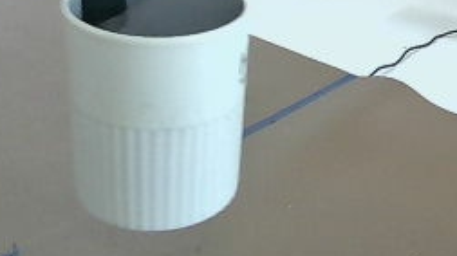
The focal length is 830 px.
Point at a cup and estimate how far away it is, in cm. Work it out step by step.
Location: (158, 76)
Edges: (70, 108), (243, 96)
Size in pixels = √((243 - 70)² + (108 - 96)²) = 173 px
Physical size ≈ 7.5 cm
Depth = focal length × physical size / size in pixels = 830 × 7.5 / 173 = 36.0 cm
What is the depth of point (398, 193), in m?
0.61
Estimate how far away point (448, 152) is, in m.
0.68
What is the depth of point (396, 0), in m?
1.31
